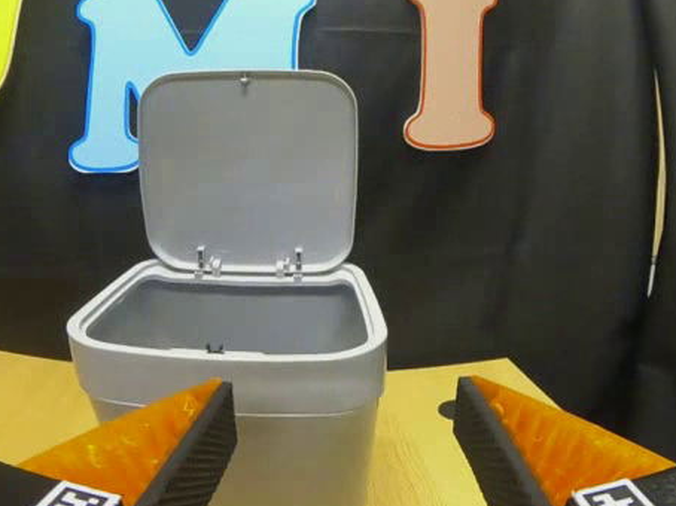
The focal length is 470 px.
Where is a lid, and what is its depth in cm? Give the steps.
Pixel: (244, 131)
Edges: (140, 171), (356, 171)
Apparent size = 356 - 140 = 216 px
Physical size ~ 18.6 cm
Distance from the camera = focal length * physical size / apparent size = 470 * 18.6 / 216 = 40.5 cm
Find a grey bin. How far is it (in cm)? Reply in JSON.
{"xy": [252, 310], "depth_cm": 41.1}
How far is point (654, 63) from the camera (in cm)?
61.4
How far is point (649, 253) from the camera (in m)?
0.647
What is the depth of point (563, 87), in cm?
68.7
